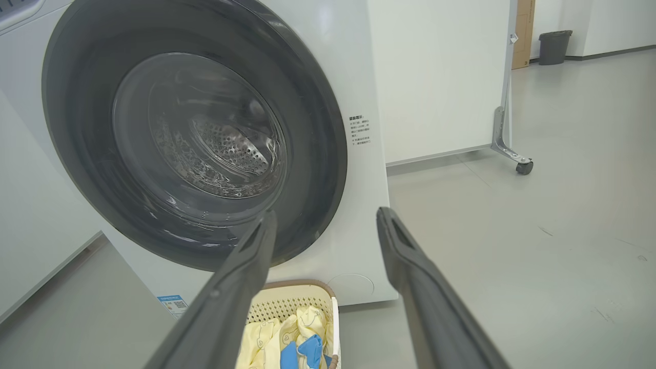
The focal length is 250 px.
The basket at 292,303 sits 22 inches from the camera.
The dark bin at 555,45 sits 102 inches from the camera.
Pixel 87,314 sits 31 inches from the camera.
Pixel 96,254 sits 43 inches from the camera.
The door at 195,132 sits 18 inches from the camera.
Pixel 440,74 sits 37 inches from the camera.
